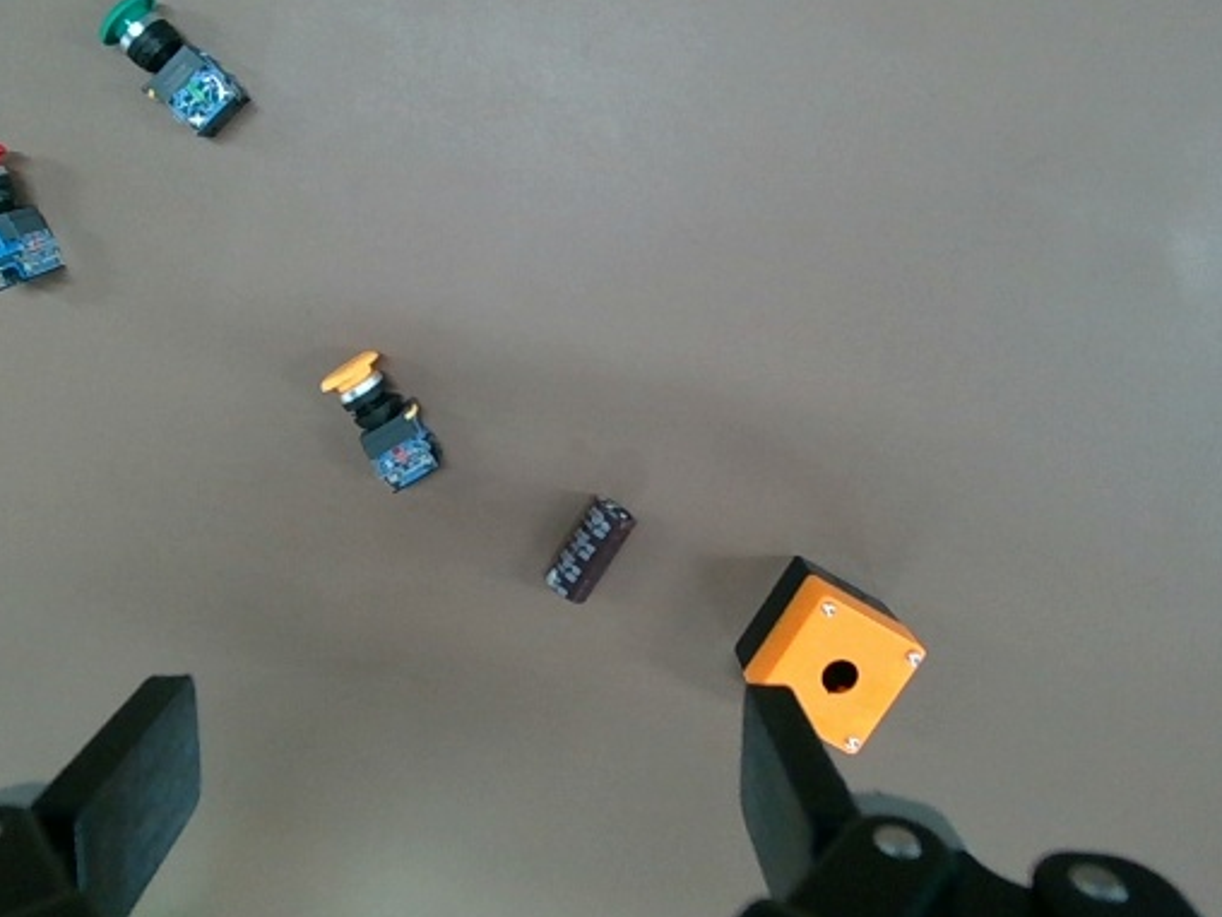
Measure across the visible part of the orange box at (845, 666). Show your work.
Physical size ≈ 9.1 cm
Edges: (761, 607), (893, 699)
Size in pixels = √((893 - 761)² + (699 - 607)²) = 161 px
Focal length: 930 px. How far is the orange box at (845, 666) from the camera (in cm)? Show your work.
Depth = focal length × physical size / size in pixels = 930 × 9.1 / 161 = 52.6 cm
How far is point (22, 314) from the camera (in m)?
0.56
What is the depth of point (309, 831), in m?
0.63
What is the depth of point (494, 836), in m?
0.63
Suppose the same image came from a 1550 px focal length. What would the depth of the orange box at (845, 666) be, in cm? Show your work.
Depth = focal length × physical size / size in pixels = 1550 × 9.1 / 161 = 87.6 cm
